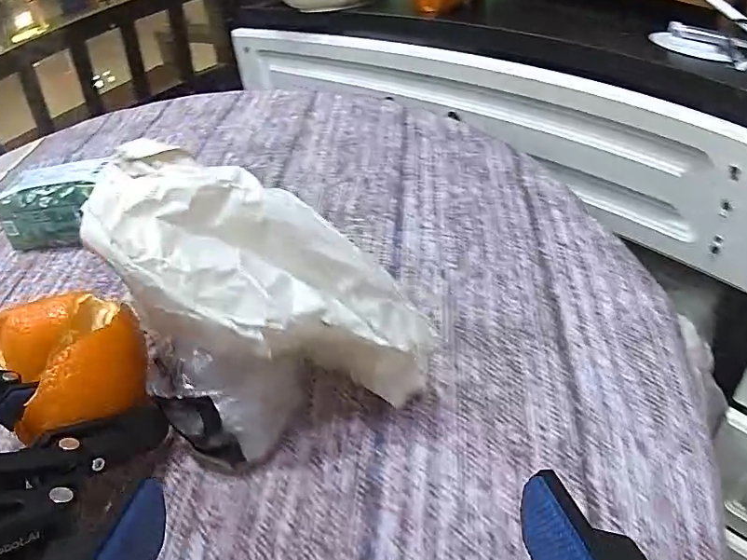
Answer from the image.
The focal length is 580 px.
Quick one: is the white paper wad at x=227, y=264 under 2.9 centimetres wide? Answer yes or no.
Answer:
No
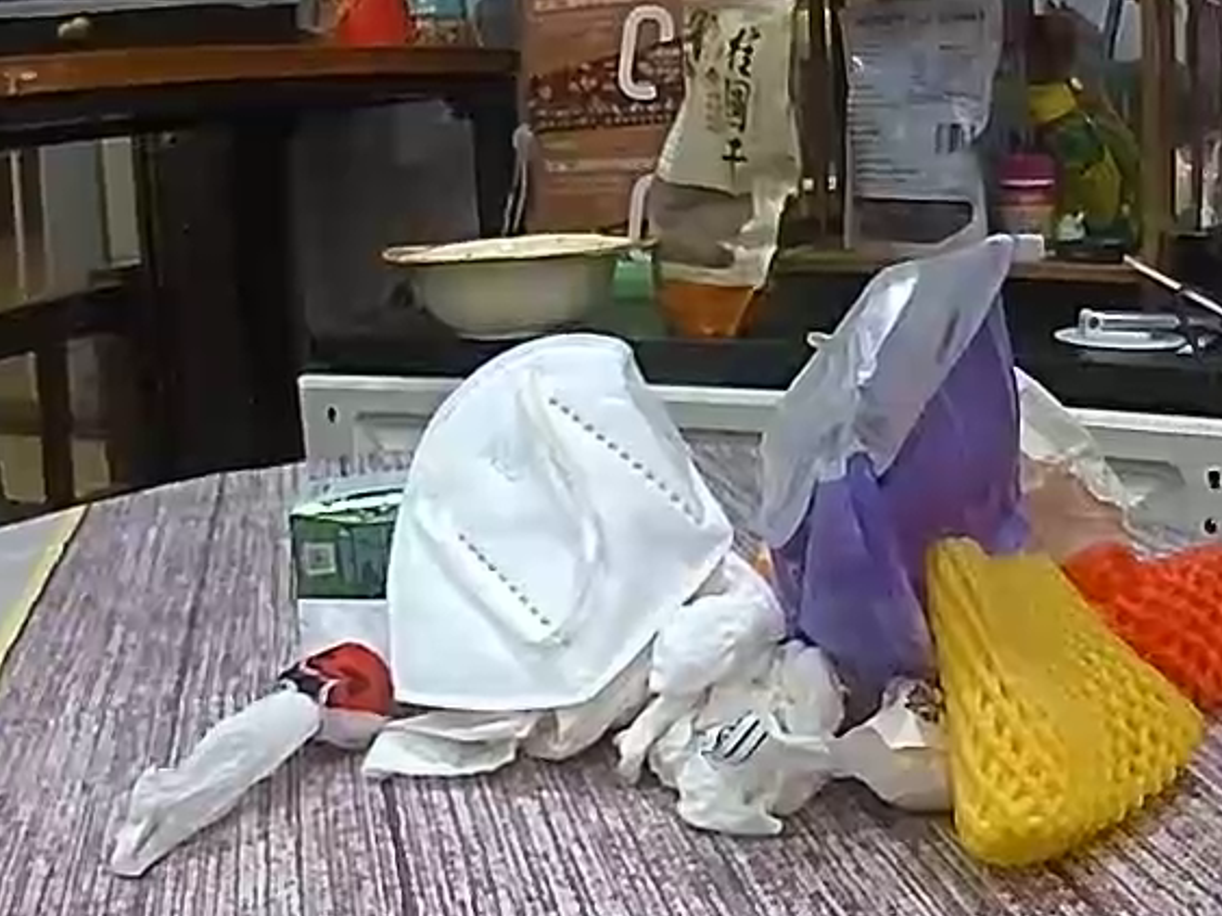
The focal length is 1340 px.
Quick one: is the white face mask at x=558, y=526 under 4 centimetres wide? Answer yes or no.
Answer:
No
